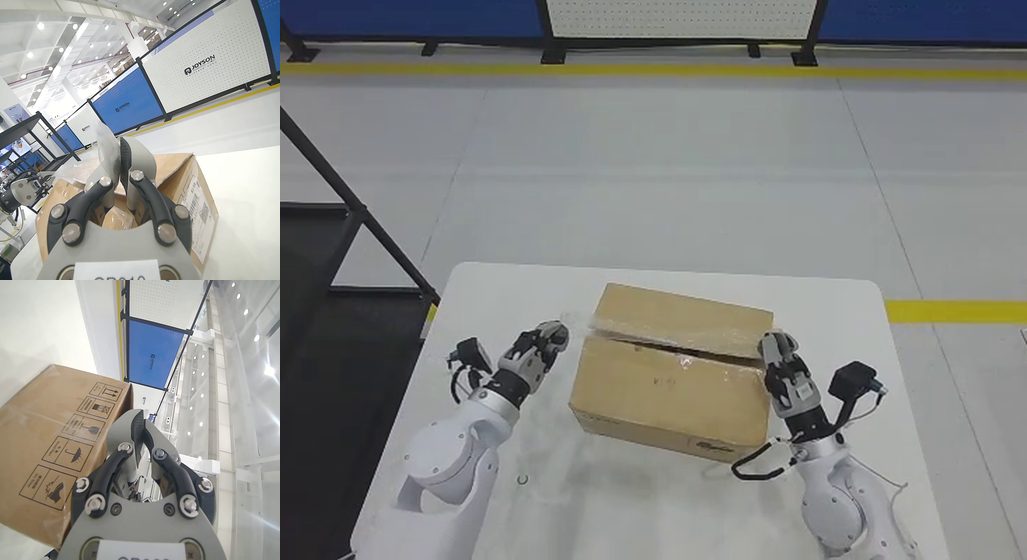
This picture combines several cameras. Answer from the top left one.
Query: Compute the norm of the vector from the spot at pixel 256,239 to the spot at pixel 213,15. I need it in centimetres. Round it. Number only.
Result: 222
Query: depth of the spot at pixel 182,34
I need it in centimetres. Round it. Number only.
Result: 174
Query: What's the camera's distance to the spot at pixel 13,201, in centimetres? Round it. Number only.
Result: 29
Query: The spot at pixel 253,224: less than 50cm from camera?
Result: Yes.
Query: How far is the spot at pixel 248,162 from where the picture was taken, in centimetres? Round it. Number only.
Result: 34
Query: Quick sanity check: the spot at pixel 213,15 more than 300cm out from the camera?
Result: No.
